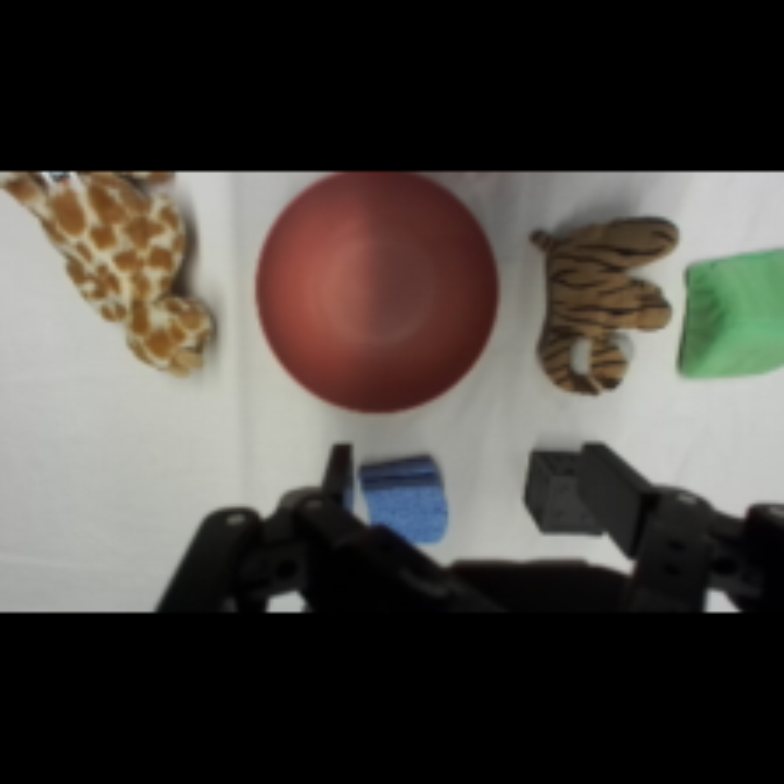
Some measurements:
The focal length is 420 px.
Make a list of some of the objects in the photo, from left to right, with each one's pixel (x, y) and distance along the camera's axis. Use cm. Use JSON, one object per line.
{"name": "giraffe plush toy", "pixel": [124, 243], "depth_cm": 30.9}
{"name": "red bowl", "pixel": [379, 292], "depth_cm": 36.4}
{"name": "blue sponge", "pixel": [407, 498], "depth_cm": 38.0}
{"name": "tiger plush toy", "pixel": [596, 295], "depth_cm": 30.9}
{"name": "green block", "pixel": [736, 306], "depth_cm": 32.2}

